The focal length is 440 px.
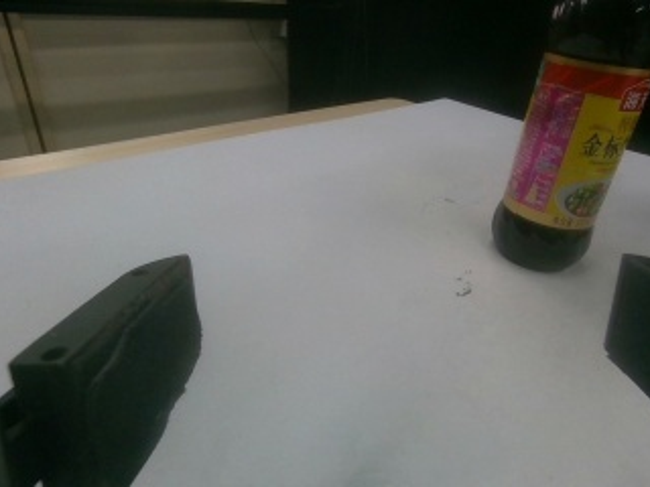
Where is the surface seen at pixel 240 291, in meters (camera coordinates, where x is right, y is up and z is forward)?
(-0.046, -0.027, 0.250)

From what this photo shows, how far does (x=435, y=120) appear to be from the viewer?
1.841ft

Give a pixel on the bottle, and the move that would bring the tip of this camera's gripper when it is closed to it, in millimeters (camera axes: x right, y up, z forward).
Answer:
[577,153], offset (129, 60, 132)

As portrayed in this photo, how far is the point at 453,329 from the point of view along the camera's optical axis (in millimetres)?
233

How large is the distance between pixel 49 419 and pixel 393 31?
1.331 metres

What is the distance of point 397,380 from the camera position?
202 millimetres

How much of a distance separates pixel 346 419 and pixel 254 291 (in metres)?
0.095

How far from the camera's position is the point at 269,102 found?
6.188 feet

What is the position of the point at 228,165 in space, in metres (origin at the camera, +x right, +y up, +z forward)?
(-0.083, 0.068, 0.393)

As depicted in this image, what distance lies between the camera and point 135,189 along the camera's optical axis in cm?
34.2

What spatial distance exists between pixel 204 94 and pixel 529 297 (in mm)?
1622

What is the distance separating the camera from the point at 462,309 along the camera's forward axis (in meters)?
0.248

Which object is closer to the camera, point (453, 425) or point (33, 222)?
point (453, 425)

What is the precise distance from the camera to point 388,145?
0.471 metres

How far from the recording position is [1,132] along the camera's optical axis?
50.69 inches

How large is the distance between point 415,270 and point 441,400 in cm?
9.9

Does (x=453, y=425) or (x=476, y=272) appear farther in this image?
(x=476, y=272)

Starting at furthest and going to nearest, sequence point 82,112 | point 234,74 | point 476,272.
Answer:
point 234,74 → point 82,112 → point 476,272
